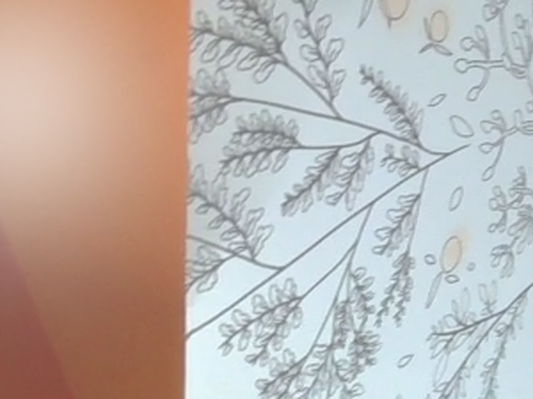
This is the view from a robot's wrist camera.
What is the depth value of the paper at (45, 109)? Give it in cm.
Approximately 8.7 centimeters.
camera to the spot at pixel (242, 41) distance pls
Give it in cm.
Approximately 10.9 centimeters.
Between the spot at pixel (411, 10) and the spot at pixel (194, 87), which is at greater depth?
The spot at pixel (411, 10).
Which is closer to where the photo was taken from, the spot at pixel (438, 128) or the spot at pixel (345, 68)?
The spot at pixel (345, 68).
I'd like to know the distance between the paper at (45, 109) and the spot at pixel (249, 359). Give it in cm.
Approximately 5.8 centimeters.
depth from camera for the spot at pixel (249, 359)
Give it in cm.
Approximately 12.2 centimeters.
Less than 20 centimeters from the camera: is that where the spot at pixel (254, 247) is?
Yes.
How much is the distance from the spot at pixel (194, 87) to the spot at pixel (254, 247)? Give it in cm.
Approximately 3.0 centimeters.
